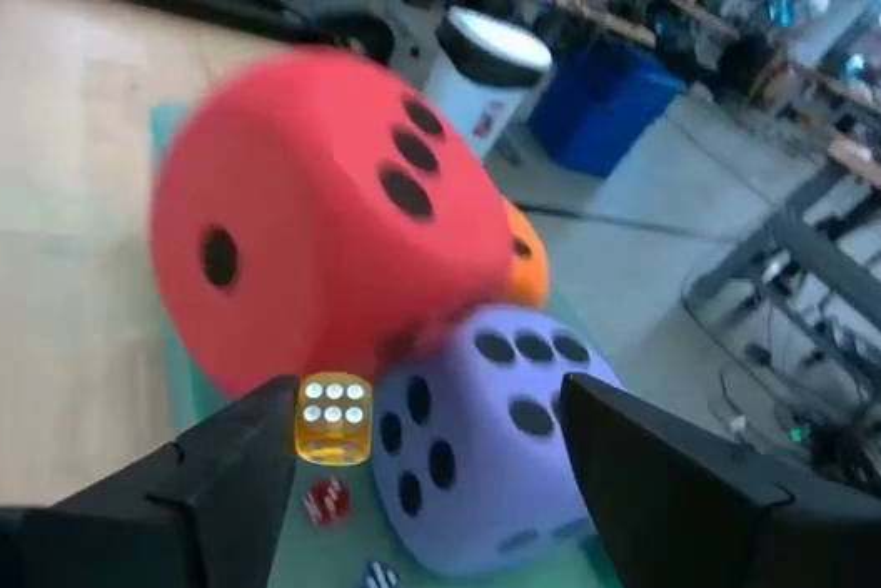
A cursor meant for the red die at column 316, row 251 was placed on the purple die at column 483, row 425 by mistake. Which direction, as seen in this photo, corrects it: right or left?
Options: right | left
-> left
If the gripper traveled in a straight line from the camera to each object, which trip would be shorter, the tiny yellow die at column 334, row 416 or the purple die at column 483, row 425?
Options: the purple die | the tiny yellow die
-> the tiny yellow die
Which is horizontally closer to the image's left edge, the purple die at column 483, row 425 or the red die at column 316, row 251?
Options: the red die | the purple die
-> the red die
Scrolling through this picture from its lower end, which of the red die at column 316, row 251 or the purple die at column 483, row 425 do you come across first?
Options: the red die | the purple die
-> the purple die
With equal real widths, which would appear narrower in the image: the purple die at column 483, row 425 or the tiny yellow die at column 334, row 416?
Options: the tiny yellow die | the purple die
-> the purple die
